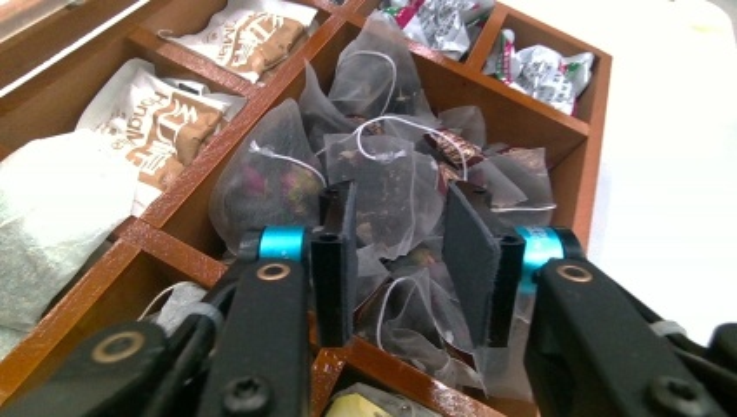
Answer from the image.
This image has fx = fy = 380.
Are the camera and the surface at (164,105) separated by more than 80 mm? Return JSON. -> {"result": true}
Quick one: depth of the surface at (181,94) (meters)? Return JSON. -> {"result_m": 0.141}
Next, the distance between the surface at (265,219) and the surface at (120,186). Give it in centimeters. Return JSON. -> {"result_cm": 4.2}
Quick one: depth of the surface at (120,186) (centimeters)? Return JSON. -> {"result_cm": 10.9}
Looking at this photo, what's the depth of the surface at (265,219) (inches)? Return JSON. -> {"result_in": 4.7}
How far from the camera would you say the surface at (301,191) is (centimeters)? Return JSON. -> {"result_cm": 12.8}
